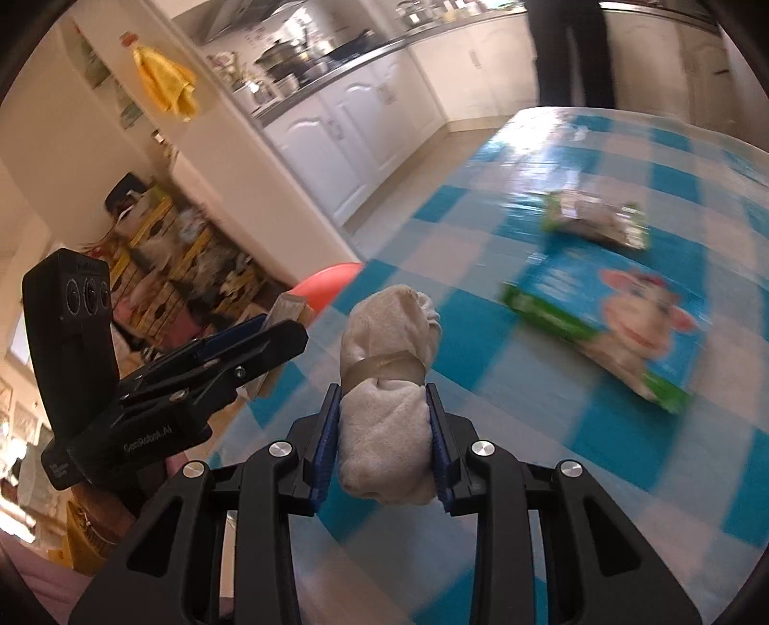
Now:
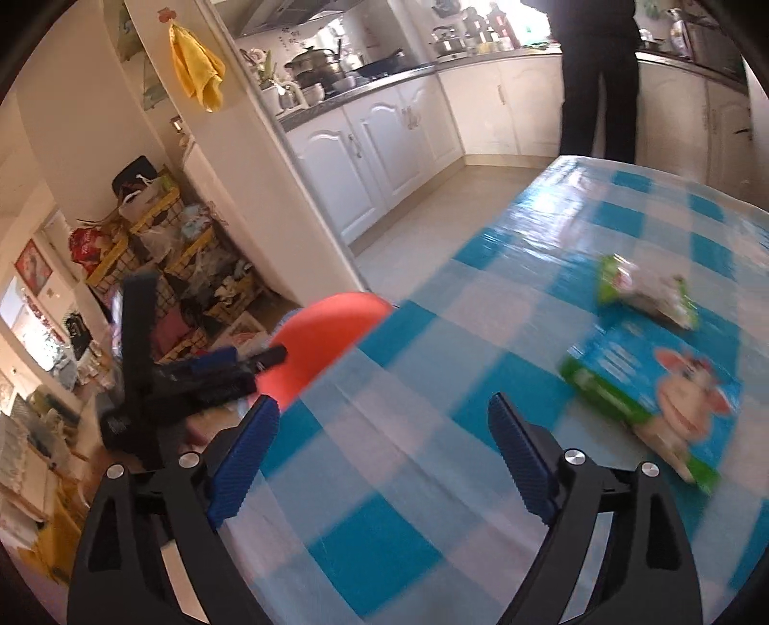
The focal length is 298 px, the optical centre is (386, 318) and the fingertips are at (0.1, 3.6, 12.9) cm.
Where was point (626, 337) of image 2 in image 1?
[567, 261]
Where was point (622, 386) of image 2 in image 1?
[562, 306]
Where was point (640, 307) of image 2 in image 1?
[581, 233]
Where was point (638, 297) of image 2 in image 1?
[577, 223]
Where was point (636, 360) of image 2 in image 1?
[578, 281]
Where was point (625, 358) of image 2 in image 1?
[565, 280]
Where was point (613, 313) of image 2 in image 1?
[555, 242]
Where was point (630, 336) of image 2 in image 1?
[571, 261]
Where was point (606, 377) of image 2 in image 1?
[545, 299]
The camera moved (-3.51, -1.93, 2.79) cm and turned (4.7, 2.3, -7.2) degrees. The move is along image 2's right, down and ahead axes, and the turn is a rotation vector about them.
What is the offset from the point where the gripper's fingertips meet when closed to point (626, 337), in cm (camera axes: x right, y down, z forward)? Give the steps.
Same point in image 1: (567, 261)
Lens distortion: too large to triangulate
Depth ≈ 13.5 cm
Right of the camera ≈ 14.4 cm
Down from the camera ≈ 1.1 cm
From the fingertips = (right, down, depth) - fingertips = (14.4, 1.1, 13.5) - (0.1, 3.6, 12.9) = (14.3, -2.5, 0.6) cm
Between the fingers? no
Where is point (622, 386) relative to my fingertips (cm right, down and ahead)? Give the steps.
Same point in image 1: (562, 306)
Lens distortion: too large to triangulate
Depth ≈ 11.8 cm
Right of the camera ≈ 12.5 cm
Down from the camera ≈ 3.6 cm
From the fingertips = (right, down, depth) - fingertips = (12.5, 3.6, 11.8) - (0.1, 3.6, 12.9) = (12.4, 0.0, -1.1) cm
Between the fingers? no
